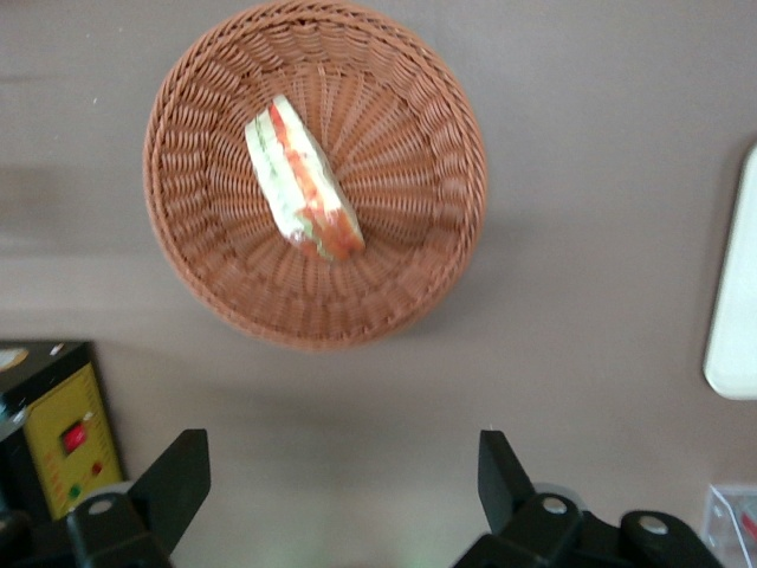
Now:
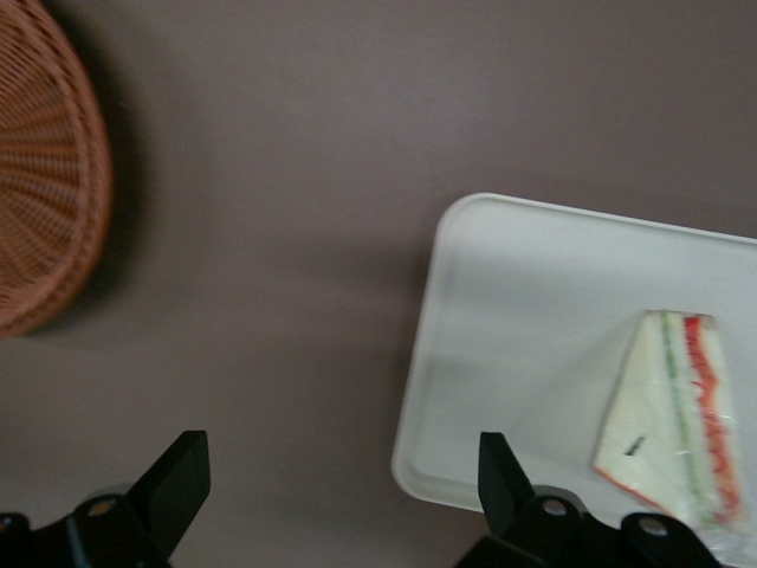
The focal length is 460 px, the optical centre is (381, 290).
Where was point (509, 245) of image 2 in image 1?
out of view
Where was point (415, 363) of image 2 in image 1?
[720, 283]
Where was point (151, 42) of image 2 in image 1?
[479, 58]
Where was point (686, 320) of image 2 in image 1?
out of view
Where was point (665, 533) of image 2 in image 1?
on the gripper
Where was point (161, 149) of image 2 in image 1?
[489, 148]
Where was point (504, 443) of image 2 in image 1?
on the gripper
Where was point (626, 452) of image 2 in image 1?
out of view
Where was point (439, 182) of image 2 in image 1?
[740, 125]
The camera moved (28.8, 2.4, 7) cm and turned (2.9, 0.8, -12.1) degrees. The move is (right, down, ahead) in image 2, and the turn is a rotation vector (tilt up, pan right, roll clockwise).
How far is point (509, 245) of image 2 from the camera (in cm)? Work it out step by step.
Match in image 1: out of view, so can't triangulate
Estimated depth ~ 34.7 cm
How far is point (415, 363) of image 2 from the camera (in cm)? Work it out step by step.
Match in image 1: (720, 283)
Lens distortion: small
Corrected for the turn = (720, 283) rotated by (-2.9, -0.8, 12.1) degrees = (703, 376)
Shift in x = 703 - 415 = 288 px
Pixels from centre = 703 - 381 = 322 px
Depth = (focal length * move right - pixels from centre * move ahead) / shift = (460 * 28.8 - 322 * 7) / 288 = (13248 - 2254) / 288 = 10994 / 288 = 38.2 cm
